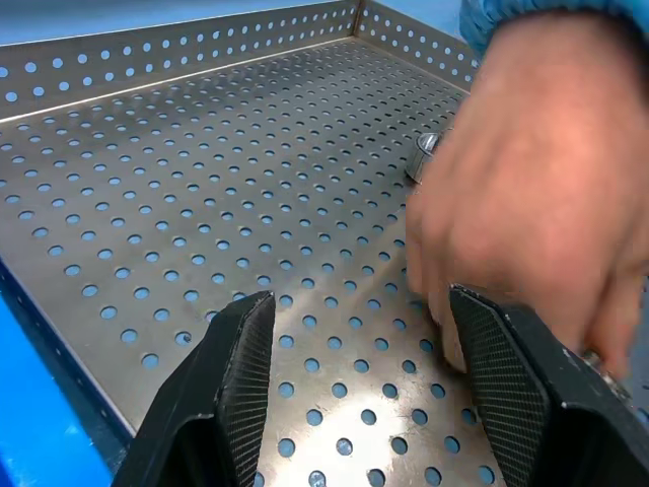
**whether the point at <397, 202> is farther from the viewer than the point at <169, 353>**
yes

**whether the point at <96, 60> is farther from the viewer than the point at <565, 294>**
yes

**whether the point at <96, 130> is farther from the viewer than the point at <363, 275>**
yes

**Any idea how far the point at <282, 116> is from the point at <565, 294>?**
237 millimeters

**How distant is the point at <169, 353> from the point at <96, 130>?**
167 millimeters

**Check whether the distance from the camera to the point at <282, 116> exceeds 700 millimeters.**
no

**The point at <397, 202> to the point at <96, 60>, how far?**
218 millimeters

